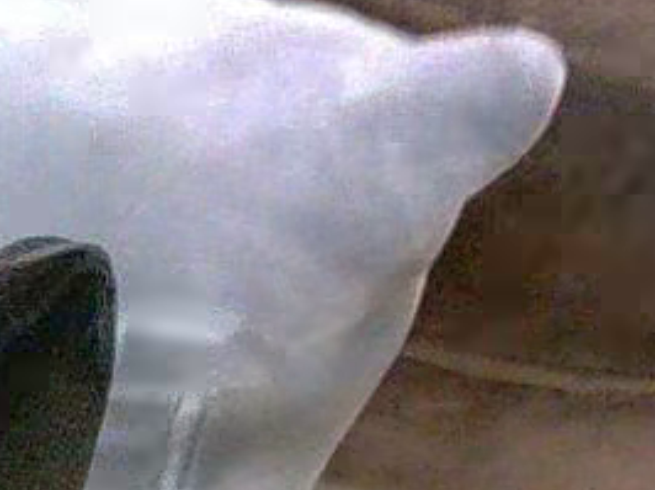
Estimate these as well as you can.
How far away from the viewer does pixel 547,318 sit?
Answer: approx. 322 millimetres
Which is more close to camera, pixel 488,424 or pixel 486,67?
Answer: pixel 486,67
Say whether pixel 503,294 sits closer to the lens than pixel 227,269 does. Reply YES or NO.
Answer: NO
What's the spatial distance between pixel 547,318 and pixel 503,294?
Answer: approx. 21 millimetres
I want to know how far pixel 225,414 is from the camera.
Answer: approx. 183 millimetres
